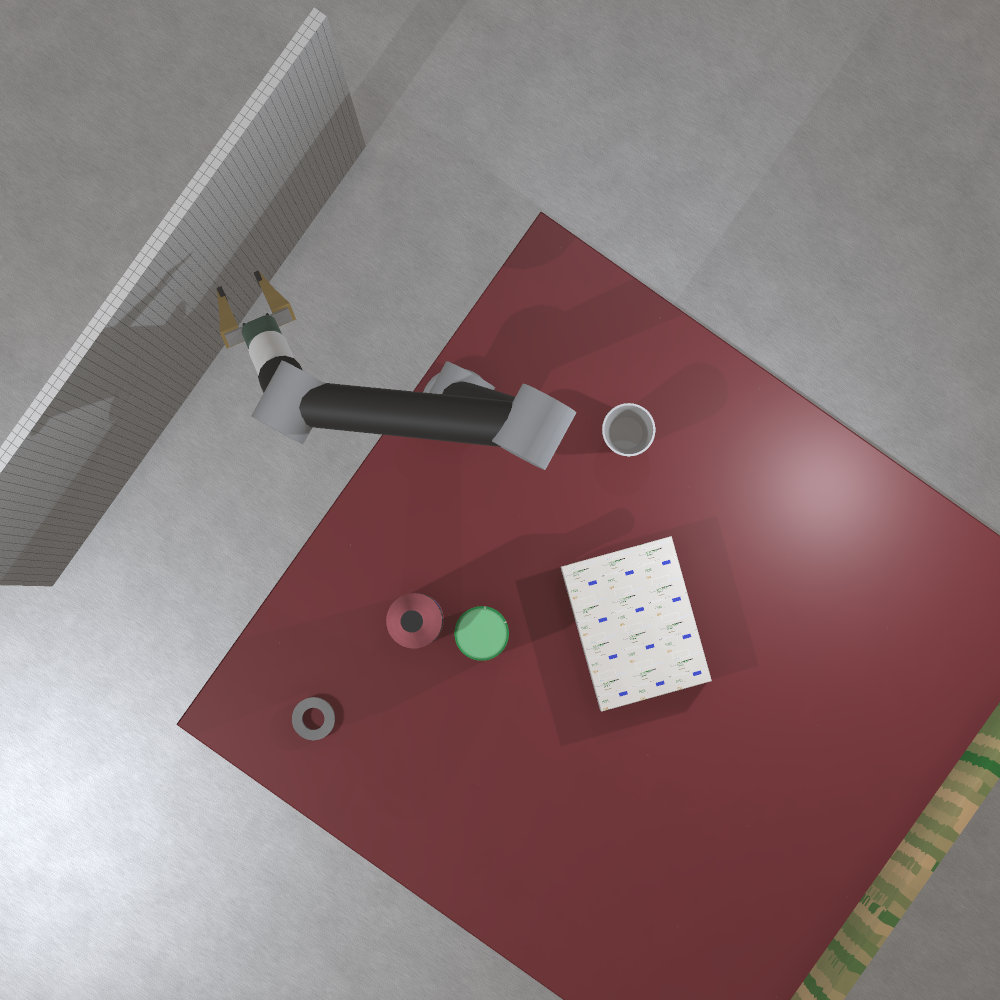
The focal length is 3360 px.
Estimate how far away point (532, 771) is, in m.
4.796
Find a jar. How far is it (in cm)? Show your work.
Position in the image: (481, 633)
Edges: (482, 606), (482, 660)
Size in the image = 660 − 606 = 54 px
Actual size ≈ 7.5 cm
Depth = focal length × actual size ÷ size in the image = 3360 × 7.5 ÷ 54 = 466.7 cm
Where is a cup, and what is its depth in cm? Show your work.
Position in the image: (628, 429)
Edges: (602, 429), (654, 429)
Size in the image = 654 − 602 = 52 px
Actual size ≈ 7.7 cm
Depth = focal length × actual size ÷ size in the image = 3360 × 7.7 ÷ 52 = 497.5 cm
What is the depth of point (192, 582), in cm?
572.4
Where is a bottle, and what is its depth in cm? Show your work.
Position in the image: (414, 620)
Edges: (386, 620), (443, 620)
Size in the image = 443 − 386 = 57 px
Actual size ≈ 7.8 cm
Depth = focal length × actual size ÷ size in the image = 3360 × 7.8 ÷ 57 = 459.8 cm
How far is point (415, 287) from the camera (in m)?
5.739
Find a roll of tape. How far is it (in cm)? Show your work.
Position in the image: (325, 711)
Edges: (292, 718), (334, 718)
Size in the image = 334 − 292 = 42 px
Actual size ≈ 6.0 cm
Depth = focal length × actual size ÷ size in the image = 3360 × 6.0 ÷ 42 = 480.0 cm
